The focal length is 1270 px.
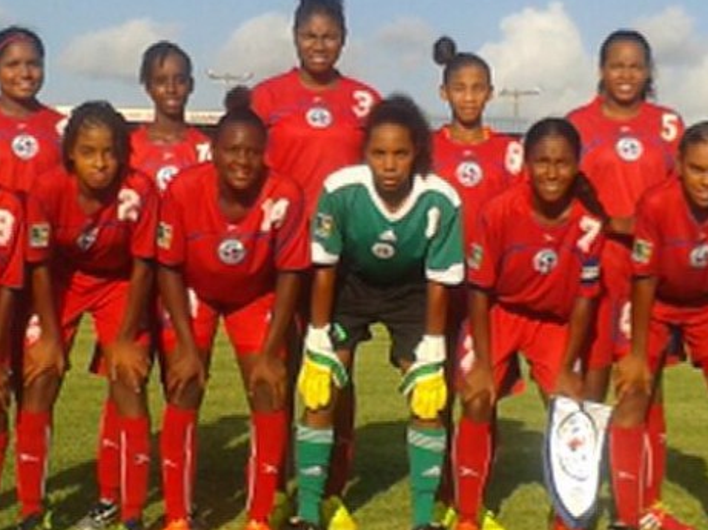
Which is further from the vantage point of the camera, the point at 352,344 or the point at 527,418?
the point at 527,418

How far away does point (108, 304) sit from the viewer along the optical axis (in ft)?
18.5

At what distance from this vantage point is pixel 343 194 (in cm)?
532

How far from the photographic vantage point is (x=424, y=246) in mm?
5407

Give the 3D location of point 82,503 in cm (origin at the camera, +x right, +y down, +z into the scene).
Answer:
(-136, 119, 628)

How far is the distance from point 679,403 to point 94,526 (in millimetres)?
6950

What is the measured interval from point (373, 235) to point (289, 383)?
85 centimetres

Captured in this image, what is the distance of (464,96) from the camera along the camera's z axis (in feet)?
19.2

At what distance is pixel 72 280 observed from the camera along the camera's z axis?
561cm

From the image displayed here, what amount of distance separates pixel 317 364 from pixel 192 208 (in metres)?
0.84

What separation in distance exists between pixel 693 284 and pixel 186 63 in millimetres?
2568

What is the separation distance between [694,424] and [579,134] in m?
4.81

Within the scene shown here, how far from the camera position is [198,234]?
5313mm

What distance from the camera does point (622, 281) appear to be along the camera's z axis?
223 inches

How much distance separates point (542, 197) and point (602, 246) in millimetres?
396

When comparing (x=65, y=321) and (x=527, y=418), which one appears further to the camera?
(x=527, y=418)

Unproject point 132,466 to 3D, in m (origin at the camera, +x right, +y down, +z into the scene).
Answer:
(-0.95, 0.86, 5.41)

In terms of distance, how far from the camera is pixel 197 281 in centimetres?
542

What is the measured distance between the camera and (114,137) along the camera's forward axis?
5304 mm

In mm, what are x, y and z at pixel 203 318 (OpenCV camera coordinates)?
(-656, 234, 5510)

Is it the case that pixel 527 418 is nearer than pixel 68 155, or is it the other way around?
pixel 68 155
